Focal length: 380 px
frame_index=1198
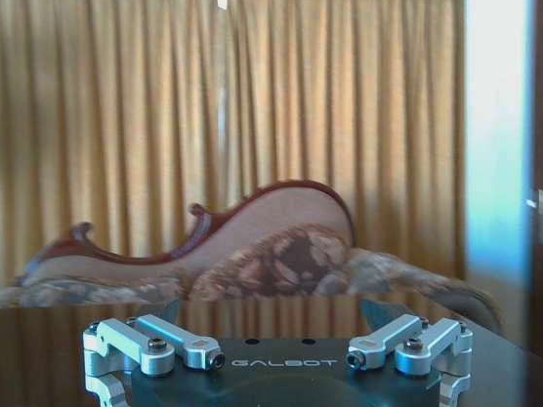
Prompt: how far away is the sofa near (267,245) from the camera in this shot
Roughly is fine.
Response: The depth is 1.7 meters.

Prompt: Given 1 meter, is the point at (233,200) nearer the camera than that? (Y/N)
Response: N

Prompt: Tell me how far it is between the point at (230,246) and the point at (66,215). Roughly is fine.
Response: I'd say 1.2 meters.

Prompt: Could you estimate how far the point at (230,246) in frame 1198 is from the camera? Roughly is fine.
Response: I'd estimate 1.9 meters.

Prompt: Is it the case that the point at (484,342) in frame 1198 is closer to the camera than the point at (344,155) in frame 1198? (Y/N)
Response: Y

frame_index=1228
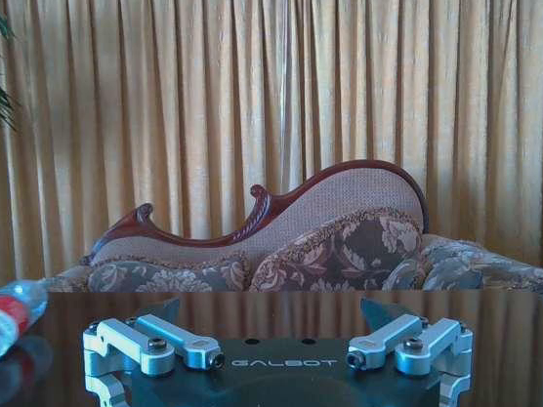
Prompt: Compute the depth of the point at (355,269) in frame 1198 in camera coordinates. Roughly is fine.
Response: 1.6 meters or so.

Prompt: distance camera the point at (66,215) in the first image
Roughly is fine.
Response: Estimated at 2.4 meters.

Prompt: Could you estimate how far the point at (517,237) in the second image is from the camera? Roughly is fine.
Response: Depth: 2.4 meters.

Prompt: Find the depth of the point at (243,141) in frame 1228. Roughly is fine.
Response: 2.4 meters or so.

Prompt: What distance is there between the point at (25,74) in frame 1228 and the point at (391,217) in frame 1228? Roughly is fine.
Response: Estimated: 2.3 meters.

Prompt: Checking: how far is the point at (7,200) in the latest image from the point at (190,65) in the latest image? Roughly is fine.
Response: Roughly 1.5 meters.

